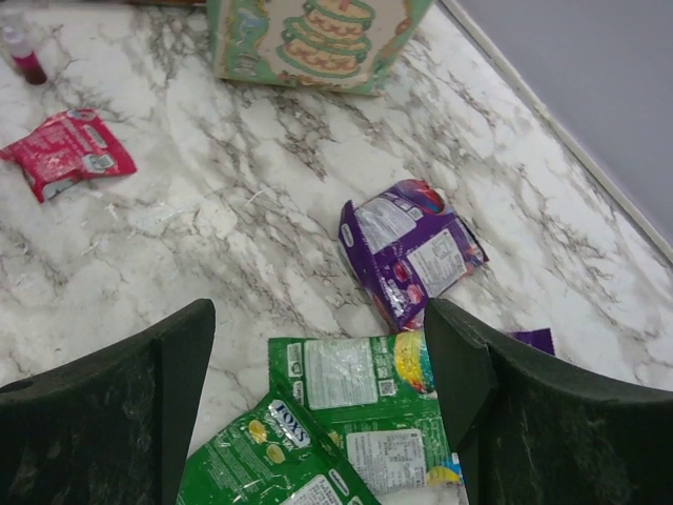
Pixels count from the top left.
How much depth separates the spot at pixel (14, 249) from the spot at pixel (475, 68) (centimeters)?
22.5
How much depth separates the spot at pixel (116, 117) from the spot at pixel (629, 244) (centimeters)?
8.6
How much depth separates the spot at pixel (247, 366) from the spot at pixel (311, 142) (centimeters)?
10.8
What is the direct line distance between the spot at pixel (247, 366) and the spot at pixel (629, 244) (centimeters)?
48.0
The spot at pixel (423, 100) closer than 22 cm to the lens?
No
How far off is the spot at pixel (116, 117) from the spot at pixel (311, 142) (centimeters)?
20.5
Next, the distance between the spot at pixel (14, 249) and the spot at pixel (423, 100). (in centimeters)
46.9
